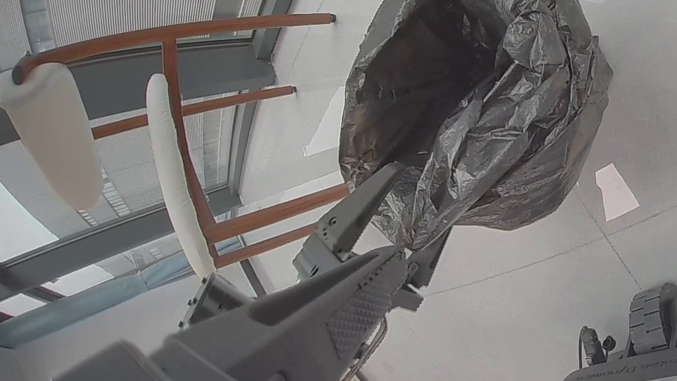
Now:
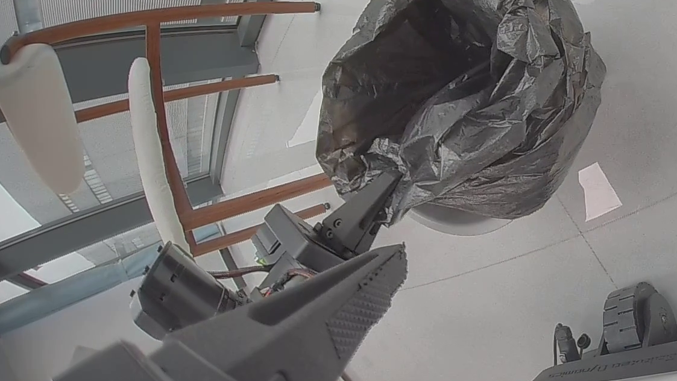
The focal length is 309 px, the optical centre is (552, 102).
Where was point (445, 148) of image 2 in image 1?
moved
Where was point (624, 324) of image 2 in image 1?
[650, 325]
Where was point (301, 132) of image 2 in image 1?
[317, 140]
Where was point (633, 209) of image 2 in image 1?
[656, 210]
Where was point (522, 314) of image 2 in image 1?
[545, 317]
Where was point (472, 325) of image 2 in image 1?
[494, 329]
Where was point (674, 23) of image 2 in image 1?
out of view
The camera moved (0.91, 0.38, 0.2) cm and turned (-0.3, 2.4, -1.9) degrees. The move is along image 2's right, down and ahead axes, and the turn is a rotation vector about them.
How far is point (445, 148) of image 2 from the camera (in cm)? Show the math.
Match in image 1: it moved, so can't triangulate
Depth: about 18.4 cm
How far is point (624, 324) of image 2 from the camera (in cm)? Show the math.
Match in image 1: (650, 325)
Lens distortion: too large to triangulate
Depth: about 34.7 cm
